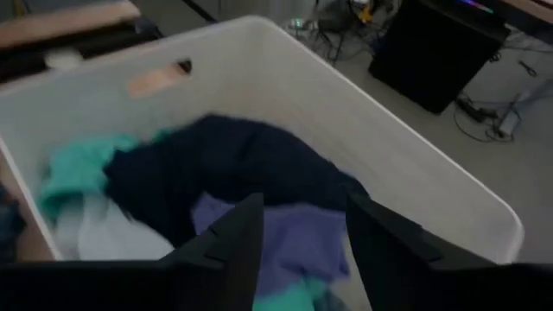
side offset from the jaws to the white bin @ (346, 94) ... 0.069 m to the right.
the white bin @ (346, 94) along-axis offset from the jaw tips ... 0.244 m.
